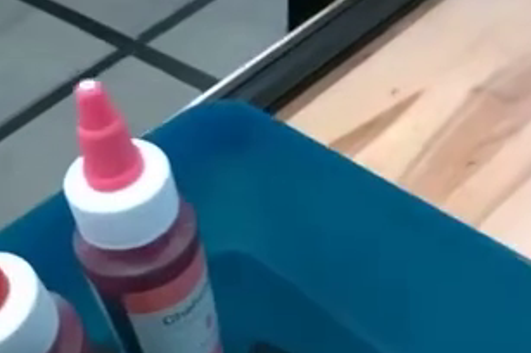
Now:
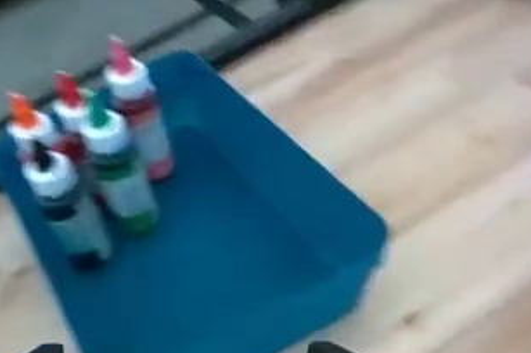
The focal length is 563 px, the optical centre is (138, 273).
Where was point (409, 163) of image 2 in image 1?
out of view
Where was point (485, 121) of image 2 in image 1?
out of view
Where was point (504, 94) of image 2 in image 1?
out of view
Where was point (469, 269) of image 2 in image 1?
out of view
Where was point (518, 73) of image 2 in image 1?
out of view
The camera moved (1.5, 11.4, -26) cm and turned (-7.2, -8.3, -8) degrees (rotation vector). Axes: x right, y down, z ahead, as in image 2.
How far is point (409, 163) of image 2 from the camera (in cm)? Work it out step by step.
Match in image 1: out of view, so can't triangulate
Estimated depth ≈ 40.3 cm
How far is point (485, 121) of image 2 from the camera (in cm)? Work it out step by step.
Match in image 1: out of view, so can't triangulate
Estimated depth ≈ 40.7 cm
